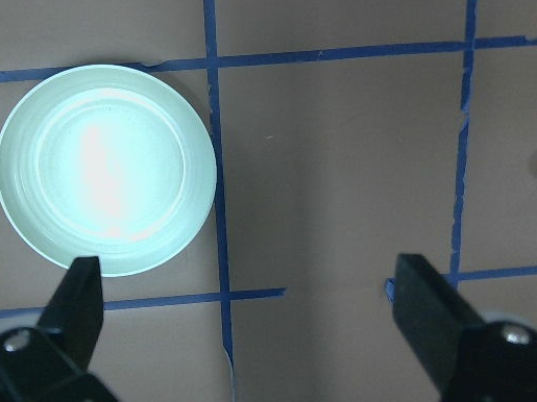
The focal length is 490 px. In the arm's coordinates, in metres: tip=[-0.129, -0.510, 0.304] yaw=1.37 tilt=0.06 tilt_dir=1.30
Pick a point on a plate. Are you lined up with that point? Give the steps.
Plate: pixel (106, 172)
Spot straight below the gripper: (211, 124)
Offset right in the image: about -0.099 m
Offset up in the image: about -0.042 m
Image right, in the arm's axes = (cos(yaw), sin(yaw)) = (cos(1.37), sin(1.37)) = (0.199, 0.980)
Image up, in the arm's axes = (-sin(yaw), cos(yaw)) = (-0.980, 0.199)
Move = offset right * image right + offset up * image up = -0.099 * (0.199, 0.980) + (-0.042) * (-0.980, 0.199) = (0.021, -0.105) m
New position = tip + move = (-0.129, -0.510) + (0.021, -0.105) = (-0.108, -0.615) m
Length of the move = sqrt(0.021^2 + (-0.105)^2) = 0.107 m
Lined up (within 0.02 m)? 0.107 >= 0.02, so no
